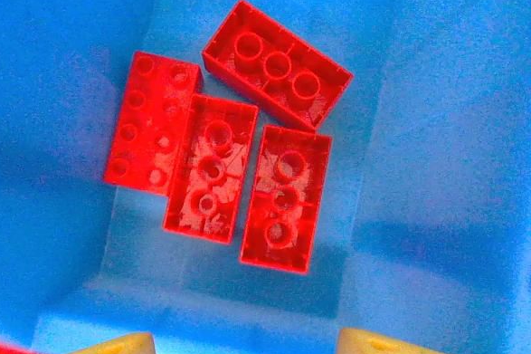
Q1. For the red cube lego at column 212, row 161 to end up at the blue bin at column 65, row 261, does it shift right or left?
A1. left

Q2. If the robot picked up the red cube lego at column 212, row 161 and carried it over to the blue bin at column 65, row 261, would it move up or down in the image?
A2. down

